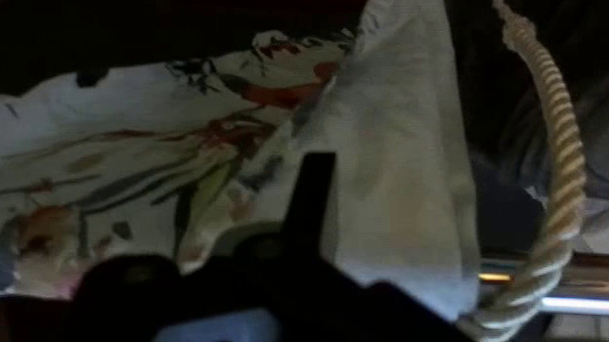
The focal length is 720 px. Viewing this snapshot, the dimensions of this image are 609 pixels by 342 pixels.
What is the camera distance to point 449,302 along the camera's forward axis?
25.1 centimetres

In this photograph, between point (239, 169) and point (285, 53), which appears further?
point (285, 53)

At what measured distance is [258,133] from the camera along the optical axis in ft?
1.125

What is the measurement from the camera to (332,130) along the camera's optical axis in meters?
0.295

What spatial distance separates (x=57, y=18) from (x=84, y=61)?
0.167 feet

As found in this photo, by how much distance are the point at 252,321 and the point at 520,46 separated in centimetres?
32.6

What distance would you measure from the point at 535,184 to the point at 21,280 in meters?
0.274

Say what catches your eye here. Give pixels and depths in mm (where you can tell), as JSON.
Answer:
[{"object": "floral cloth", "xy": [155, 158], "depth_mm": 321}, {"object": "white cord", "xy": [565, 169]}]

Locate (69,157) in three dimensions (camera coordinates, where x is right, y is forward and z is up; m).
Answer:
(-0.099, 0.324, 0.006)

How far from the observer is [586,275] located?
247 millimetres

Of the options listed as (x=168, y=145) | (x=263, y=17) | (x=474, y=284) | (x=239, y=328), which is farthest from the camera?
(x=263, y=17)

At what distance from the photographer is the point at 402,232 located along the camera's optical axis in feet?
0.842

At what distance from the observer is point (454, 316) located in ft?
0.837

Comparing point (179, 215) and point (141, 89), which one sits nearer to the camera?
point (179, 215)

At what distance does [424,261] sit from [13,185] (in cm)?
16.4

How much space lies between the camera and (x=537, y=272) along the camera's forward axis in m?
0.239

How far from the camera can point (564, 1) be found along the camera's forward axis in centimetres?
52.1

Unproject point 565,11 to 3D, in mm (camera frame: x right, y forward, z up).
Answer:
(193, 505, 118)
